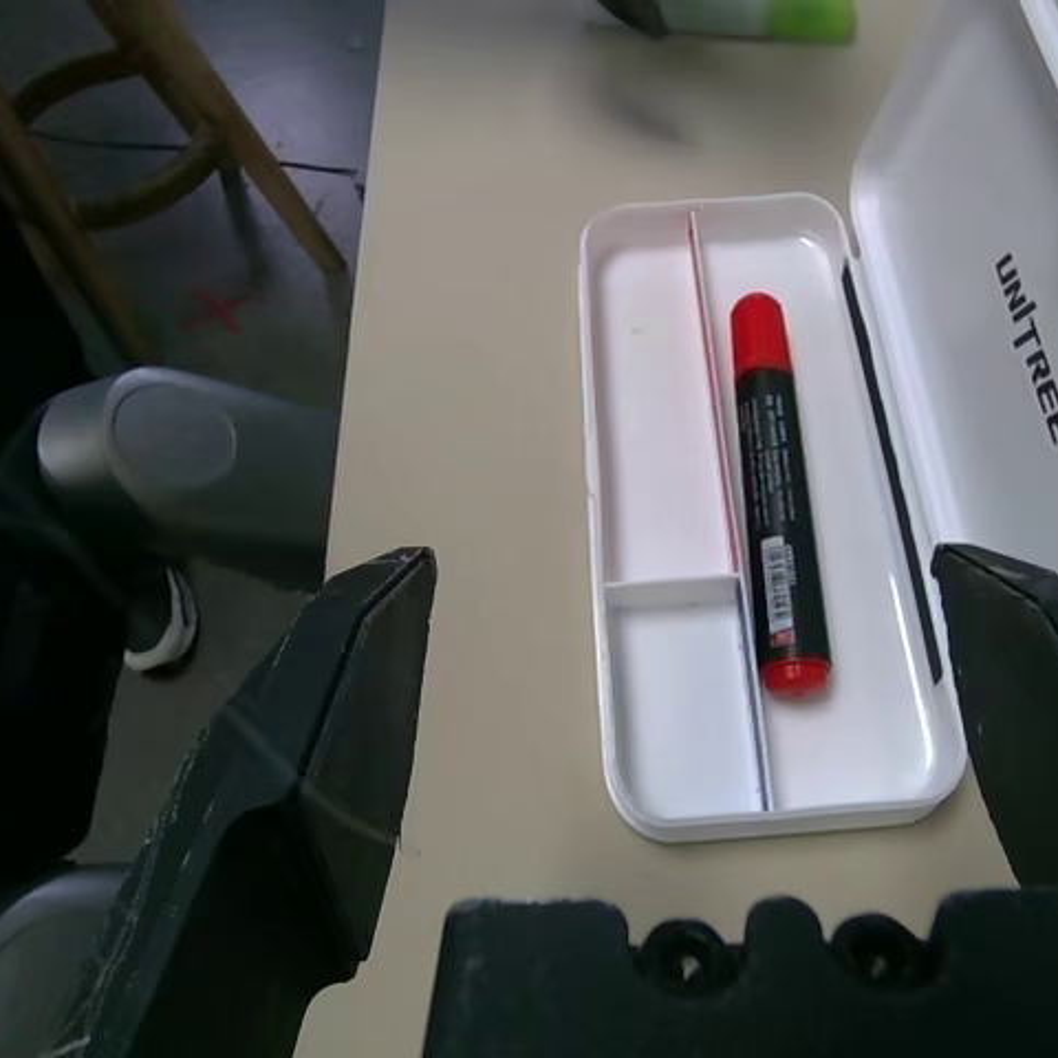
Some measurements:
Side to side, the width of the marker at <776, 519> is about 1.7 centimeters.
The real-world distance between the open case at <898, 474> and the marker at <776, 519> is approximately 4.1 centimeters.
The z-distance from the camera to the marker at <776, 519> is 23.1 centimeters.
